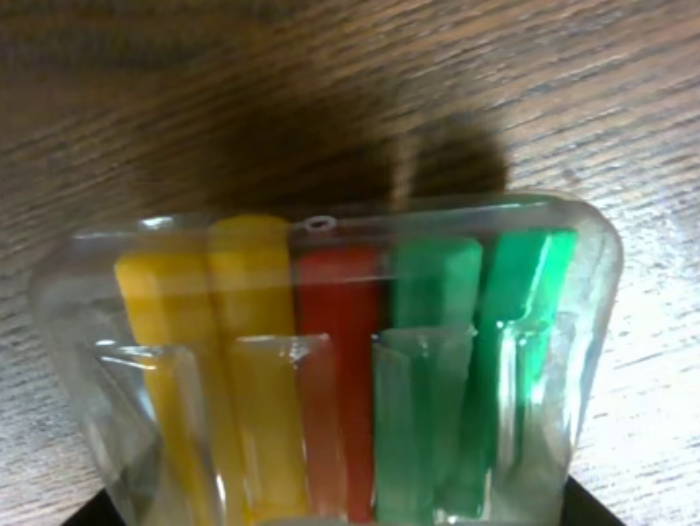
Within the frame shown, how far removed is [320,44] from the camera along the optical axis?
7.3 cm

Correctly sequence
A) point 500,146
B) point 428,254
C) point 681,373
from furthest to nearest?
1. point 681,373
2. point 500,146
3. point 428,254

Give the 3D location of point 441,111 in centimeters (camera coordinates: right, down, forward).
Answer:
(1.3, -2.2, 7.8)

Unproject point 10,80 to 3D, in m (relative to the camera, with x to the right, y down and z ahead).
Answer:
(-0.047, -0.025, 0.072)

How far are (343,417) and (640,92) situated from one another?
0.063 metres

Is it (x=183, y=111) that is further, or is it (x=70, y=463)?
(x=70, y=463)

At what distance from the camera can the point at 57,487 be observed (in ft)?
0.343

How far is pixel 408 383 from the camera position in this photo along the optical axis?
6.2 centimetres

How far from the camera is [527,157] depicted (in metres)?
0.081

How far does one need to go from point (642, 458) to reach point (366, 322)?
0.084m

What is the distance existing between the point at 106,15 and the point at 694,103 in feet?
0.277

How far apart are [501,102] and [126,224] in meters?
0.060

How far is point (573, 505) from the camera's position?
0.068 metres

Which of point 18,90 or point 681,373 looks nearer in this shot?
point 18,90

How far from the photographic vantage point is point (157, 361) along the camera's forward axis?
6.3cm

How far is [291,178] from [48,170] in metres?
0.036

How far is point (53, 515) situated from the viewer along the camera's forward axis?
10.8cm

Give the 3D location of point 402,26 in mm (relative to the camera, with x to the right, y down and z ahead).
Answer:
(7, -32, 72)

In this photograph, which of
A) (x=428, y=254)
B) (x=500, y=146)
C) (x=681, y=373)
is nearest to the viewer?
(x=428, y=254)

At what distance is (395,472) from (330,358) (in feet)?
0.056

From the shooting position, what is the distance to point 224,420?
0.064 meters

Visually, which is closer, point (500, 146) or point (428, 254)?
point (428, 254)

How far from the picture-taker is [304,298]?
0.060 m
